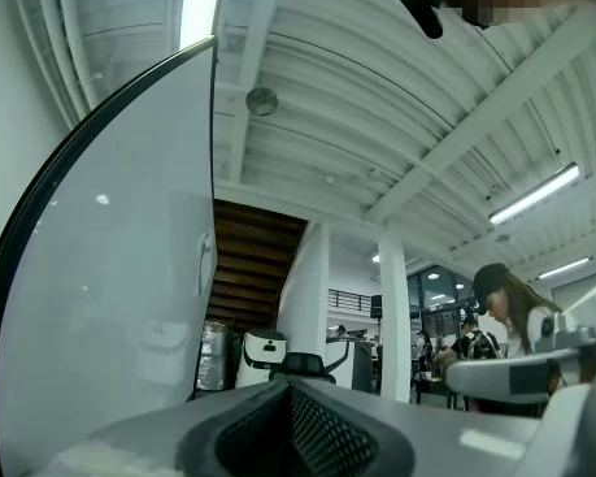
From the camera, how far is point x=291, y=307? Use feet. 8 ft.
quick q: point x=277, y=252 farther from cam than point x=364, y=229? Yes.
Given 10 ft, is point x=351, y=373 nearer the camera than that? Yes.
